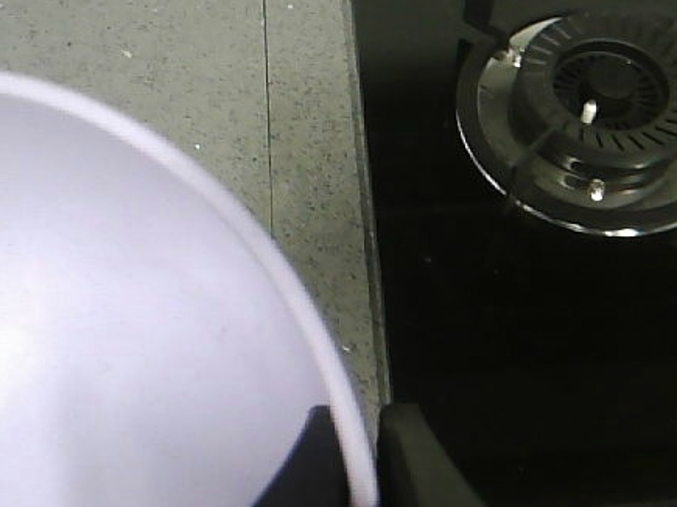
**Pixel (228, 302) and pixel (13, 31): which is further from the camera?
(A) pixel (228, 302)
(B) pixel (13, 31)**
B

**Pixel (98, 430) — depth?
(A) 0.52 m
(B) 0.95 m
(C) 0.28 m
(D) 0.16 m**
D

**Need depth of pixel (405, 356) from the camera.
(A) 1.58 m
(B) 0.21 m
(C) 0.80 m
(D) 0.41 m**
D

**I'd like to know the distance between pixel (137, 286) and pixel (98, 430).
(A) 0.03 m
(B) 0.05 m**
A

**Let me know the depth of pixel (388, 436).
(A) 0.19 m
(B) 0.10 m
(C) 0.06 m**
B

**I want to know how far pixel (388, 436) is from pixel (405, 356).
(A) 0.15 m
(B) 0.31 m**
B

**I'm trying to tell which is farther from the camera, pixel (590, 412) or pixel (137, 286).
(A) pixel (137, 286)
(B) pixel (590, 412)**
B

